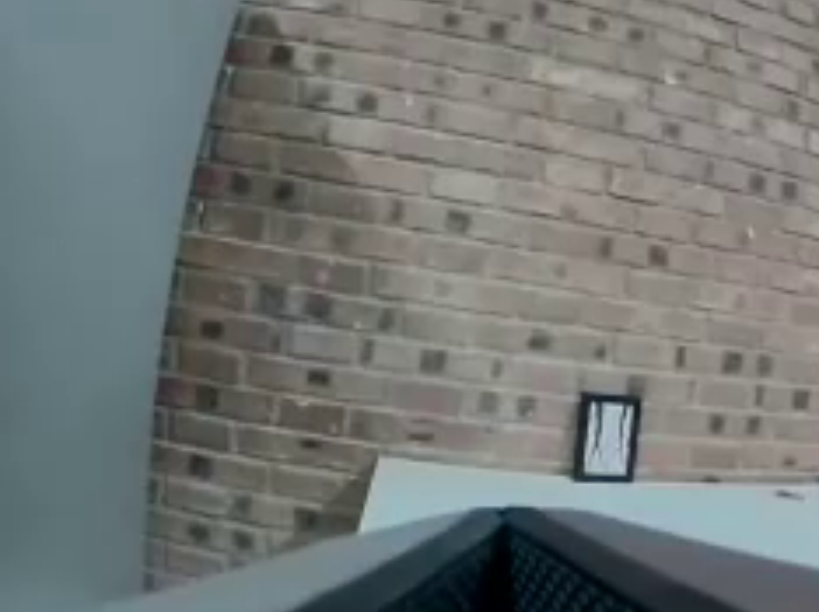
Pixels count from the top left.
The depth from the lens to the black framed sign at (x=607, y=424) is 859 mm.
